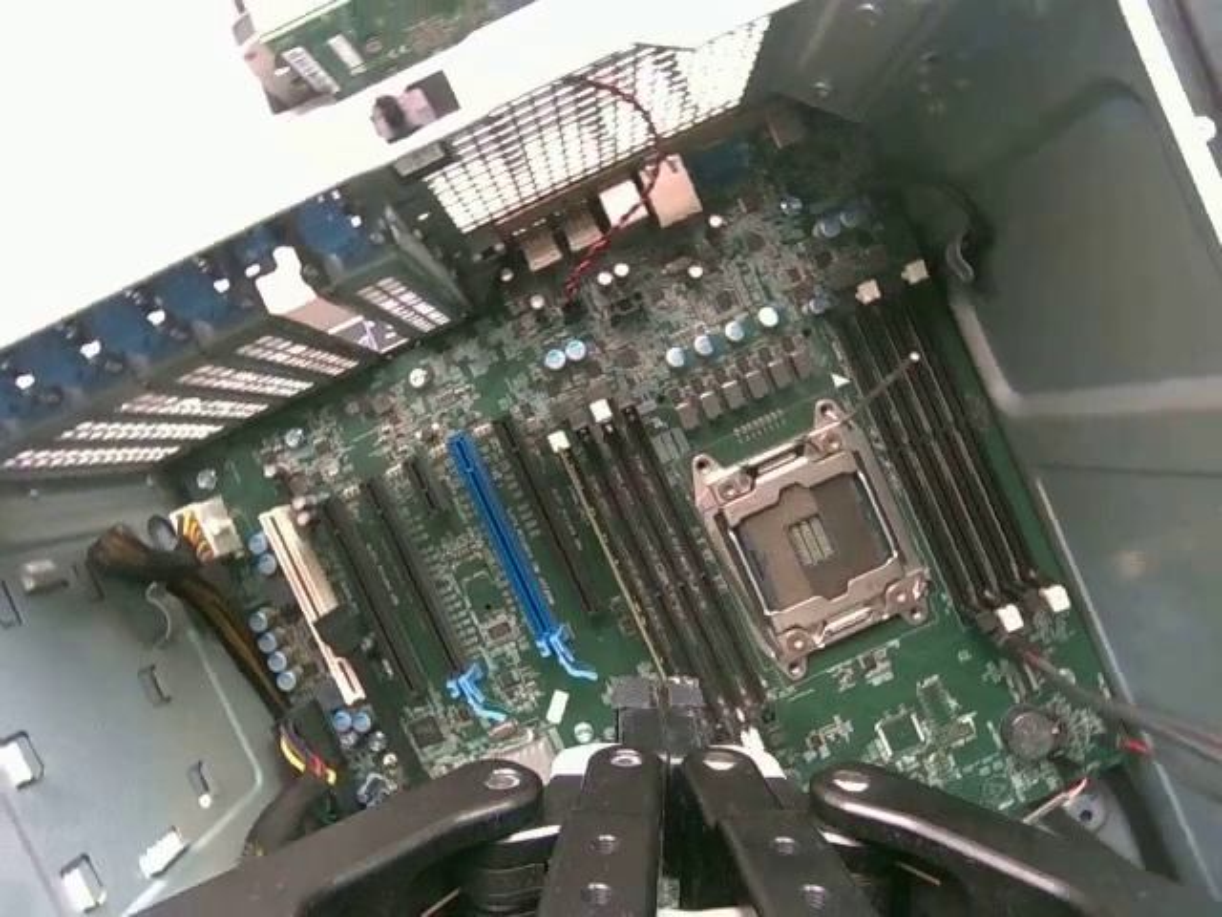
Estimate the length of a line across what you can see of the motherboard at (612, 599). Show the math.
True size ≈ 30.9 cm
Endpoints: (334, 739), (990, 411)
Apparent size = √((990 − 334)² + (739 − 411)²) = 733 px
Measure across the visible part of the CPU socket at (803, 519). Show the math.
True size ≈ 8.4 cm
Endpoints: (772, 449), (854, 632)
Apparent size = √((854 − 772)² + (632 − 449)²) = 201 px
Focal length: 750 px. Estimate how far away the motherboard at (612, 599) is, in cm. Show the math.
Depth = focal length × true size ÷ apparent size = 750 × 30.9 ÷ 733 = 31.6 cm
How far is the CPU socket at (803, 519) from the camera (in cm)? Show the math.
Depth = focal length × true size ÷ apparent size = 750 × 8.4 ÷ 201 = 31.3 cm
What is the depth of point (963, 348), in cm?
31.4
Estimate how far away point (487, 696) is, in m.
0.321
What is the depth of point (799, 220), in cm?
31.2
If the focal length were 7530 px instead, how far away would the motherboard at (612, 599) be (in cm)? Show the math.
Depth = focal length × true size ÷ apparent size = 7530 × 30.9 ÷ 733 = 317.4 cm
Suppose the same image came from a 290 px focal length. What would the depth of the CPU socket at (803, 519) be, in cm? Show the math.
Depth = focal length × true size ÷ apparent size = 290 × 8.4 ÷ 201 = 12.1 cm
